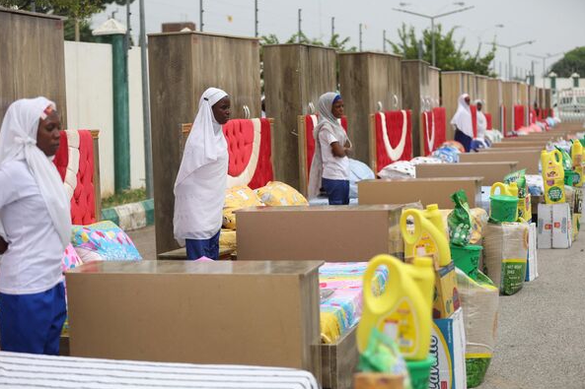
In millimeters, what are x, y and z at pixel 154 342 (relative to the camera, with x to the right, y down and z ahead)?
(-601, 644, 7058)

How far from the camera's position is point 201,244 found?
10.9 meters

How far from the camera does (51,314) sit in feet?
22.7

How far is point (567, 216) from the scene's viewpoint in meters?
16.8

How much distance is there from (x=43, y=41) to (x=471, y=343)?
3403mm

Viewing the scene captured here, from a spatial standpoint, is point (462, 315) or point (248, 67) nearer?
point (462, 315)

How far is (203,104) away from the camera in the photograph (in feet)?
37.1

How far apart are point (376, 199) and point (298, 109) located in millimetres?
2847

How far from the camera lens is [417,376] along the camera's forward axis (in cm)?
516

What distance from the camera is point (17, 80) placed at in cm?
980

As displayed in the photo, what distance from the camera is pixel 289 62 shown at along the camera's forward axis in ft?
54.0

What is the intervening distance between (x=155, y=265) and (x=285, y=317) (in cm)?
90

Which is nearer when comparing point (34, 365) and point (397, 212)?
point (34, 365)

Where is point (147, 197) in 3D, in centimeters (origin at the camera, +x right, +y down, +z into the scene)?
(-201, 4, 2252)

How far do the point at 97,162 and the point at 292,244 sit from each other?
147 centimetres

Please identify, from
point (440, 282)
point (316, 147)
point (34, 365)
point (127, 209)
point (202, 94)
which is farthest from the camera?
point (127, 209)

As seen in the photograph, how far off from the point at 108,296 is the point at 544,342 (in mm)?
4185

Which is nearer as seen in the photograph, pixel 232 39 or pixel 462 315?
pixel 462 315

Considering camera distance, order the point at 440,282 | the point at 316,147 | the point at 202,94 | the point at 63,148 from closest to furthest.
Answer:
the point at 440,282, the point at 63,148, the point at 202,94, the point at 316,147

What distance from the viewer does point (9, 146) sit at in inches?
275

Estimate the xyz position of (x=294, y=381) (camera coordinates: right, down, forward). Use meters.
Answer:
(0.01, 0.71, 6.15)

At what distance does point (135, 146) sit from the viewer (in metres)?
25.8

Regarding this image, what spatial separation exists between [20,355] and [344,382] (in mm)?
1498
